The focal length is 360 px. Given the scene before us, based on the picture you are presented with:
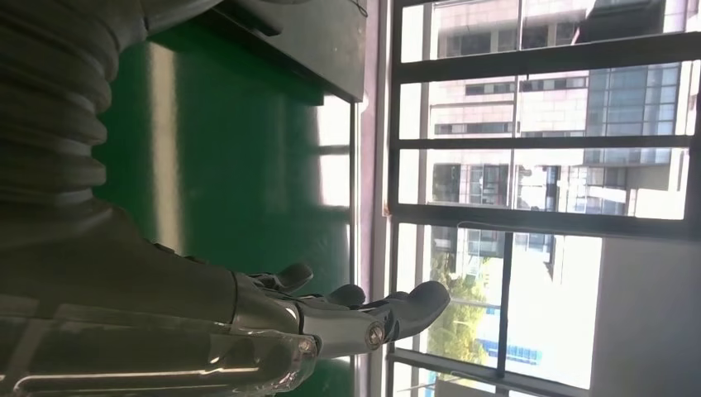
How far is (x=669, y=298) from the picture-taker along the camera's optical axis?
2229 millimetres

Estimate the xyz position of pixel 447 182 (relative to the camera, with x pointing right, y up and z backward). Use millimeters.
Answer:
(819, 172, -2969)

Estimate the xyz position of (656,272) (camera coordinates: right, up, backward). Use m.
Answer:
(1.975, -0.447, -2.263)

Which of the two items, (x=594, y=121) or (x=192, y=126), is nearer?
(x=192, y=126)

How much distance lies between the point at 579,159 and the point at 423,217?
1219 millimetres

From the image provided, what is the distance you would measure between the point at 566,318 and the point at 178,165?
2.97 metres

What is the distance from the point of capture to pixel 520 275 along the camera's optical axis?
2773mm

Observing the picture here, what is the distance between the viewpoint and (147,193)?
1.288ft

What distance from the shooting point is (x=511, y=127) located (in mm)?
2763

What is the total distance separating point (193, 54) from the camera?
0.43 meters

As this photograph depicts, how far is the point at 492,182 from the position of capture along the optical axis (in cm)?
281.2

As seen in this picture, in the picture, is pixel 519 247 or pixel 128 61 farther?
pixel 519 247

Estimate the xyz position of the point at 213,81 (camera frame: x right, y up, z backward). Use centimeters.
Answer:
(-17.9, 16.0, -46.6)

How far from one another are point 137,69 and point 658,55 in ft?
10.28

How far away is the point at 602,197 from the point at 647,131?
517 millimetres

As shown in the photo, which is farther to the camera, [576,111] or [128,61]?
[576,111]

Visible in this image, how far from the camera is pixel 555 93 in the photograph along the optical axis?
2.63 m

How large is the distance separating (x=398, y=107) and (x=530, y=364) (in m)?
2.36

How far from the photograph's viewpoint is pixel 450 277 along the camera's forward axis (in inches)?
120.02

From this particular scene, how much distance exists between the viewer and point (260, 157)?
1.854ft

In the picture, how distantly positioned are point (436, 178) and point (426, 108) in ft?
1.98
